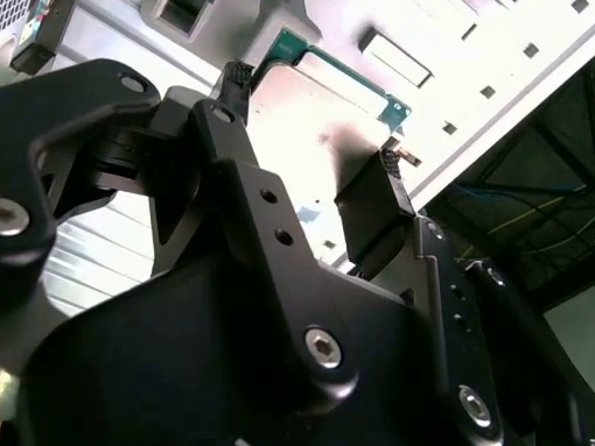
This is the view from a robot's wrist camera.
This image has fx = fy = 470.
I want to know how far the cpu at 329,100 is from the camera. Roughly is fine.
About 6 in
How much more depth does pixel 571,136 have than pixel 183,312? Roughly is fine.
About 49 in
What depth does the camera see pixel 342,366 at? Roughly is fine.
About 3 in
